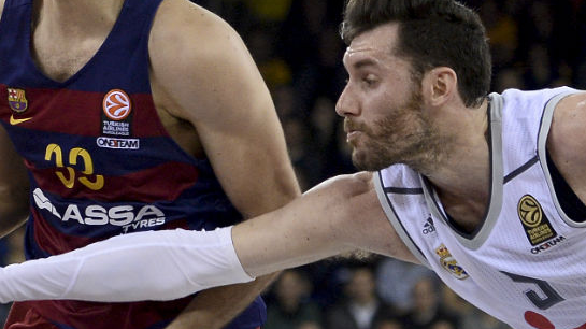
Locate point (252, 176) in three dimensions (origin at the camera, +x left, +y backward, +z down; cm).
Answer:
(10, -683, 3)

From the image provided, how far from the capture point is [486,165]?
6783mm

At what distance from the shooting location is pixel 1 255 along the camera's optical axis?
19996 mm

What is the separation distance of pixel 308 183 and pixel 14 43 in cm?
1370

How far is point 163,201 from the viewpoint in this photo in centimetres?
691

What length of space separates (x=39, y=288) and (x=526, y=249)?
1.17m

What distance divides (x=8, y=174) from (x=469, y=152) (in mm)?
1409

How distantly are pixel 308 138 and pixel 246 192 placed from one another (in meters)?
14.6

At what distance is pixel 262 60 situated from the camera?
78.5 ft

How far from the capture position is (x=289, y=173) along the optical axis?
7064 mm

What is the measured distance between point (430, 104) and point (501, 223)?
1.08 feet

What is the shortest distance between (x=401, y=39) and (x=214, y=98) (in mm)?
522

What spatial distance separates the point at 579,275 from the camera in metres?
6.78

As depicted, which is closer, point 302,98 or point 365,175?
point 365,175

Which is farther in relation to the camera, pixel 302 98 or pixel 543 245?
pixel 302 98

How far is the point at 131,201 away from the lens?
688 cm

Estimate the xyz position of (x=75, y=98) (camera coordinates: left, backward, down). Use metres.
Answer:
(0.51, -6.69, -0.16)

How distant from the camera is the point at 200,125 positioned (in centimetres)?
666

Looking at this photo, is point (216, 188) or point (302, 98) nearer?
point (216, 188)

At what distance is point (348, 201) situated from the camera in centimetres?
712

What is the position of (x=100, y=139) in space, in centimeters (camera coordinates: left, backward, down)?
(45, -667, -6)
